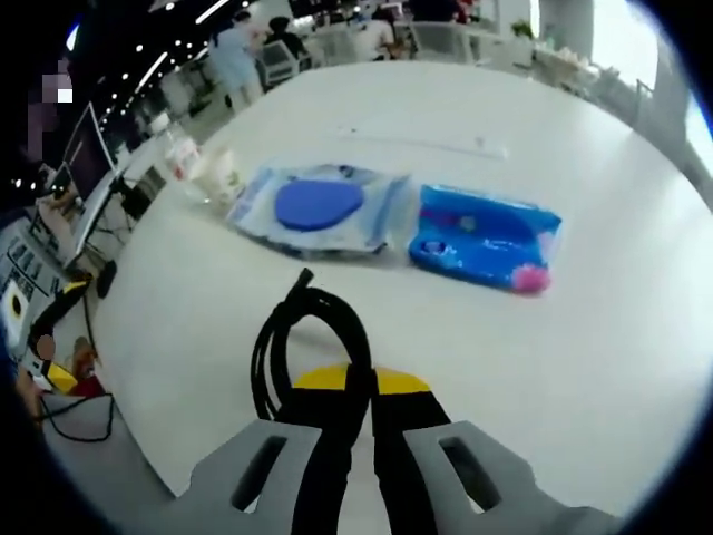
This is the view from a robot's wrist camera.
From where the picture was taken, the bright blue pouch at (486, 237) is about 18.2cm away.
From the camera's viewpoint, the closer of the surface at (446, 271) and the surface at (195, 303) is the surface at (446, 271).
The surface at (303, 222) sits 23.4cm from the camera.
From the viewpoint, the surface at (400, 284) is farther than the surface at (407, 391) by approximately 11.6cm.
